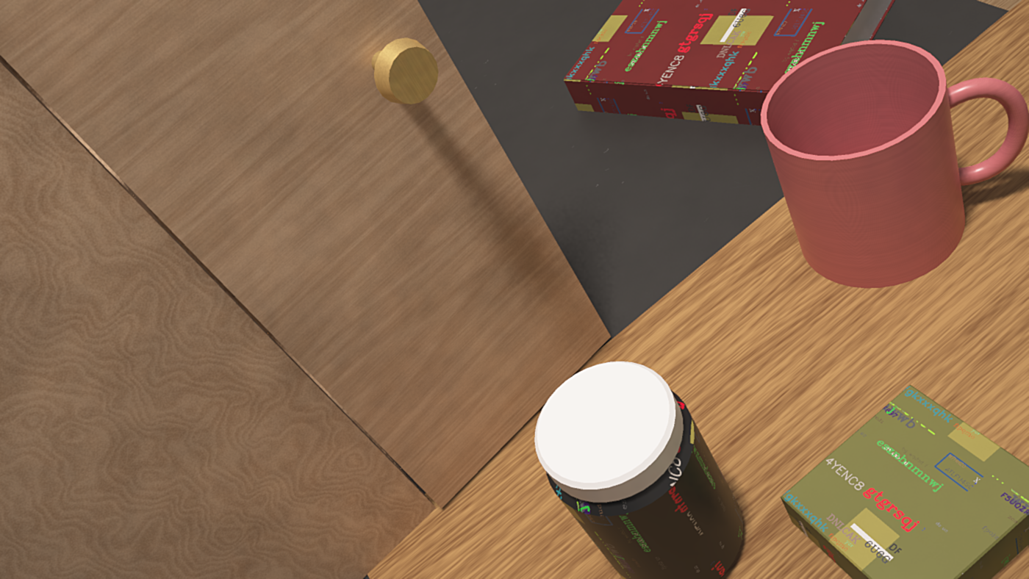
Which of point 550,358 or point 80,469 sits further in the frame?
point 550,358

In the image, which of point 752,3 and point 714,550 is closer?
point 714,550

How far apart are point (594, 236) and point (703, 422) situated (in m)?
0.179

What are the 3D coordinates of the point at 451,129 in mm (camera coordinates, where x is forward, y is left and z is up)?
(452, 30, 76)

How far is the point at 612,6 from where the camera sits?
0.831 m

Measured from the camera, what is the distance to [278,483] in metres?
0.481

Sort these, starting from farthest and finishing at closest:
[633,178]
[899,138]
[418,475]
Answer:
[633,178]
[418,475]
[899,138]

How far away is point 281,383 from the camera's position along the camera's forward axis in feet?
1.502

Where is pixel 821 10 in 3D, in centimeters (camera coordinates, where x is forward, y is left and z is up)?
(65.3, -21.1, 19.2)

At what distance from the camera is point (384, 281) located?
0.463 meters

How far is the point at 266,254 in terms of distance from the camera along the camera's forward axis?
0.419m

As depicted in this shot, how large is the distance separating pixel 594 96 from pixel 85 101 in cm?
44.2

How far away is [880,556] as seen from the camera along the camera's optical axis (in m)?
0.403

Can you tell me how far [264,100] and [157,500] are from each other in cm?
19.6

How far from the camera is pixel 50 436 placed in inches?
15.84

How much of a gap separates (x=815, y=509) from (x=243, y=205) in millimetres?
287

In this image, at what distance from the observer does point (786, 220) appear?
0.585 meters

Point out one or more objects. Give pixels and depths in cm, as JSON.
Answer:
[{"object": "jar", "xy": [639, 475], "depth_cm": 38.4}]
